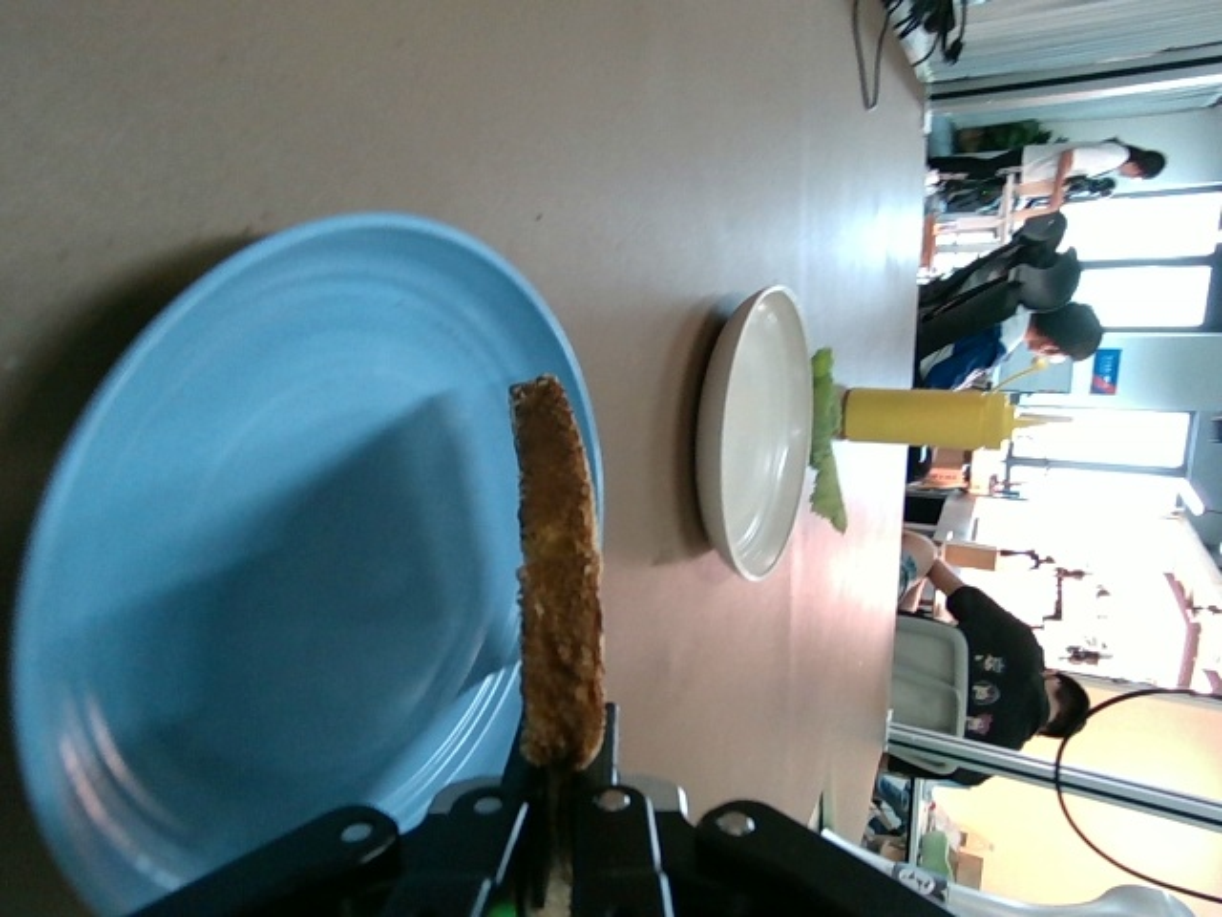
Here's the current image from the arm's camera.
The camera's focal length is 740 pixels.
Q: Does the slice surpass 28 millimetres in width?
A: nope
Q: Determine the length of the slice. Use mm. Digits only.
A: 74
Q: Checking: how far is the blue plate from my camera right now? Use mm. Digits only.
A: 186
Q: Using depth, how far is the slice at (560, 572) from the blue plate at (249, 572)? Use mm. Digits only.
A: 103
